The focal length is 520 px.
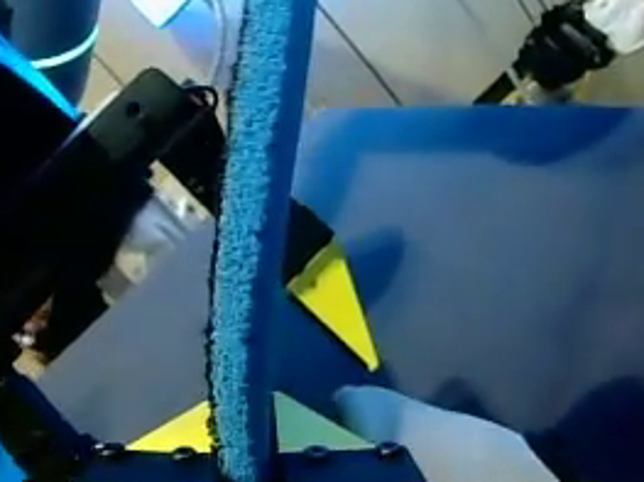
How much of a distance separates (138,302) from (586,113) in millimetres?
702

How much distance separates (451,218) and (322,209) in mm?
215

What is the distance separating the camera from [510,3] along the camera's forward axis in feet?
6.84

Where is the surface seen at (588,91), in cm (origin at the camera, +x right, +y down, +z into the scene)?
(108.2, -56.2, 181.1)

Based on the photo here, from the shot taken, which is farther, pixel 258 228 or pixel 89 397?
pixel 89 397

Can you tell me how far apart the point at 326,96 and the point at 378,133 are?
1.58 meters

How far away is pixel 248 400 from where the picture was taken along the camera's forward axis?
0.07 m

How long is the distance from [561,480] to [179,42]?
2.14m

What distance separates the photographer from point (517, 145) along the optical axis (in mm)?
383

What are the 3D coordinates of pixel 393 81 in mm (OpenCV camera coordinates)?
(318, -679, 2154)

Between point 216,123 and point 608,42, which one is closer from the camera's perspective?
point 216,123

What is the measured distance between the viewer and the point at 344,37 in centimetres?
204.1

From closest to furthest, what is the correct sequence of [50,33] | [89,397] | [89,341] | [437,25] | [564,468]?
[564,468], [50,33], [89,397], [89,341], [437,25]

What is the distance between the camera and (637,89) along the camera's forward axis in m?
1.58

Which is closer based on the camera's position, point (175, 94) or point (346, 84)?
point (175, 94)

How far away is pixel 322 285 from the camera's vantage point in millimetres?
145

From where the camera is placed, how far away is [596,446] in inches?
6.84

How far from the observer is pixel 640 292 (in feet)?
0.69

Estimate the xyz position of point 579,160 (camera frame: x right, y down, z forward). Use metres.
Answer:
(0.173, -0.050, 0.312)

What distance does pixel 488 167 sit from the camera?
0.39 meters

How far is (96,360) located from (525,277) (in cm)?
63.1

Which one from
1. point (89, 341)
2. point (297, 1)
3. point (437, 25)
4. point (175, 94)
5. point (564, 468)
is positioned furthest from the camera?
point (437, 25)

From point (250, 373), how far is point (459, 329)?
0.761 feet
